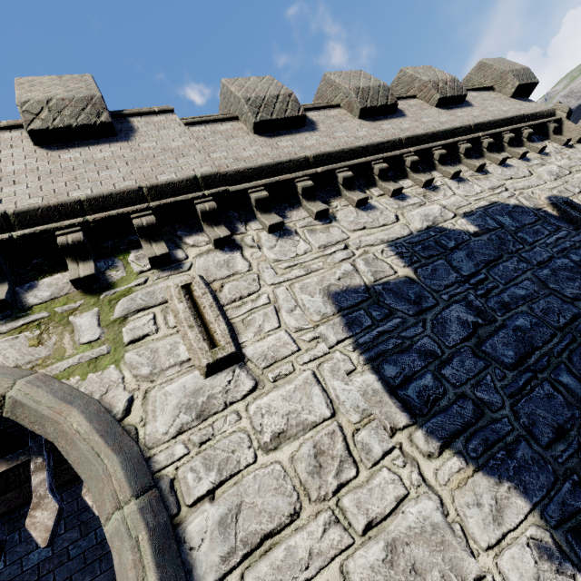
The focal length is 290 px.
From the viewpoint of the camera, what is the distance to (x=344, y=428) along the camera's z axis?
129 inches

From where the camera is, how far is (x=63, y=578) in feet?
13.3

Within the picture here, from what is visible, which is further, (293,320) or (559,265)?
(559,265)

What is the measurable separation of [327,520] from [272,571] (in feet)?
2.00

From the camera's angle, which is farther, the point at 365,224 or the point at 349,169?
the point at 349,169

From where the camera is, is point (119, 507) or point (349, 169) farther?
point (349, 169)

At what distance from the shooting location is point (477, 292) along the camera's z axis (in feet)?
15.9

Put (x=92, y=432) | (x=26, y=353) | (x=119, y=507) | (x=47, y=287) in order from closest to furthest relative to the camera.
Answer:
1. (x=119, y=507)
2. (x=92, y=432)
3. (x=26, y=353)
4. (x=47, y=287)

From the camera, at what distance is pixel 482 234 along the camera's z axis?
19.3ft

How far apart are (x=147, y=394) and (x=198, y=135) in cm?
529

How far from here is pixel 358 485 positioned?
9.70 ft

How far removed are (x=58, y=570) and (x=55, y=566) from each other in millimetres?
75

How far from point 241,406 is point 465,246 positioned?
16.4 ft

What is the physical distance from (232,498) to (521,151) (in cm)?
1064

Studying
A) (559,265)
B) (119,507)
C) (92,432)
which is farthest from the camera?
(559,265)

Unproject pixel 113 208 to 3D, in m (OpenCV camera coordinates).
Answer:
(-2.78, -1.29, 4.55)

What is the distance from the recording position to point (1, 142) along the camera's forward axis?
5.15 m

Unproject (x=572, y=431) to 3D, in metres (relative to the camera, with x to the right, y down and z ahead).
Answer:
(3.46, 1.73, 3.56)

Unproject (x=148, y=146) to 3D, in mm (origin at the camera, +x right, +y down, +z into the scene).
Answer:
(-2736, -2771, 5594)

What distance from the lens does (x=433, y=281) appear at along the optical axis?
4902mm

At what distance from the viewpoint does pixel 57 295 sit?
395 cm

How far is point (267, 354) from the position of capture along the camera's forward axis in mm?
3734

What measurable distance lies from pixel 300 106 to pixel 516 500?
777 centimetres
